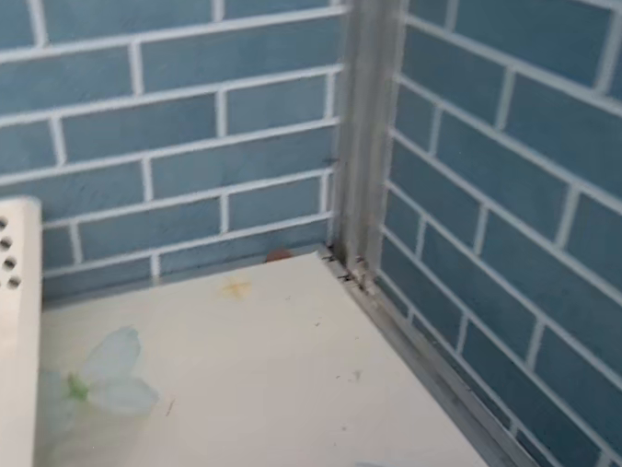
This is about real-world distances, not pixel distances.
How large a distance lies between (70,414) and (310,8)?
319mm

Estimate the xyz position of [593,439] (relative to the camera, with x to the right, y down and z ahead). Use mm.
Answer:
(153, 109, 388)

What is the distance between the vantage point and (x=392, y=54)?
48.7 centimetres

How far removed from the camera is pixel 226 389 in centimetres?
39.6

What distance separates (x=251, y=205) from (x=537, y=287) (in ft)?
0.742

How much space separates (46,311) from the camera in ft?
1.439

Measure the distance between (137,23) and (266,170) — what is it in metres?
0.158

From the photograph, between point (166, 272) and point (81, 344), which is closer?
point (81, 344)

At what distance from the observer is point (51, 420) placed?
0.358 m

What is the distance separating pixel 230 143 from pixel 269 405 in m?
0.201

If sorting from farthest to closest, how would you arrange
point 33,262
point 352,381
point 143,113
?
point 143,113, point 352,381, point 33,262

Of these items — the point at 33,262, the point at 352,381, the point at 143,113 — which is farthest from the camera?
the point at 143,113

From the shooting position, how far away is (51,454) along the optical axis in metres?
0.338

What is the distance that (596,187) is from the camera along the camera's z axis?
0.356 meters

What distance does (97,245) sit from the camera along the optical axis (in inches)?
18.86

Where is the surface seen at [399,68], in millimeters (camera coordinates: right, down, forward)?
(61, -114, 492)

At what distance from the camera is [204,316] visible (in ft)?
1.475

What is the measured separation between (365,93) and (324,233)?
5.14 inches

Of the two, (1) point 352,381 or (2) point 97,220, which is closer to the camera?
(1) point 352,381

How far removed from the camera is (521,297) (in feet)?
1.385

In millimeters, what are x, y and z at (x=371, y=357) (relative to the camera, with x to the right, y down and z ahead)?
(36, 78, 432)

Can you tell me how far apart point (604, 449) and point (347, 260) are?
0.238 metres

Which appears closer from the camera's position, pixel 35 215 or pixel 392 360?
pixel 35 215
